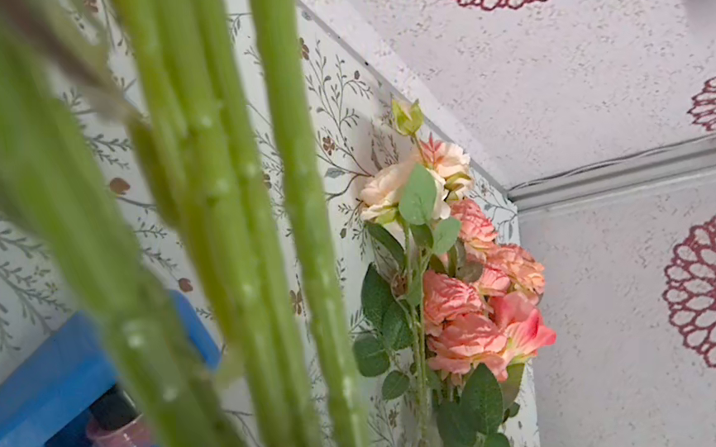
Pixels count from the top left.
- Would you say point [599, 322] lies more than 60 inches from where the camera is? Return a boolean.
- false
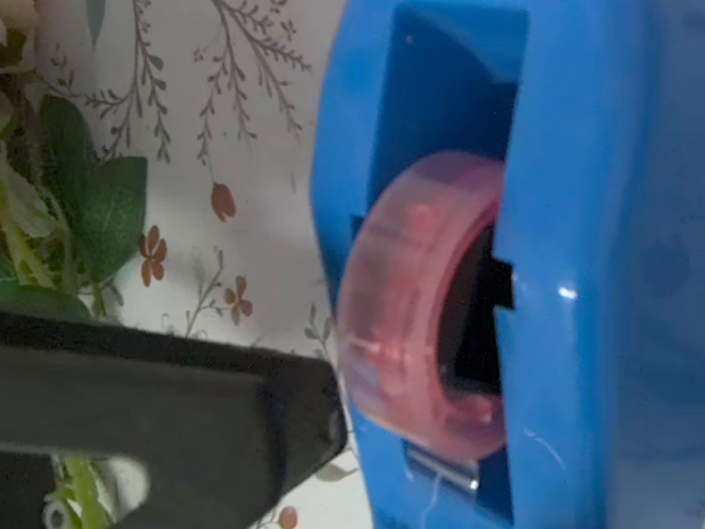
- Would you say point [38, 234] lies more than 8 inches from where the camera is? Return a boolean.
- true
